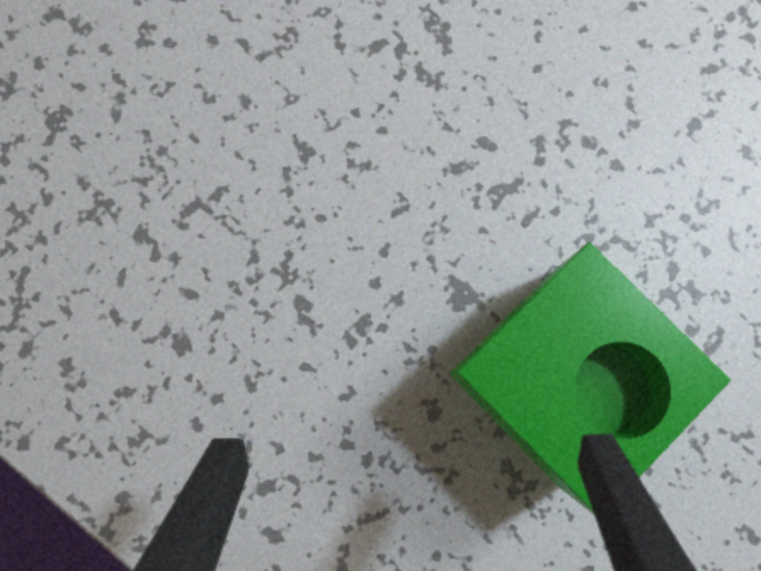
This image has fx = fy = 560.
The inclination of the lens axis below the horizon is 80°.
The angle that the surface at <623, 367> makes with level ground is 0°.
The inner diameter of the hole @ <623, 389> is 0.03 m.
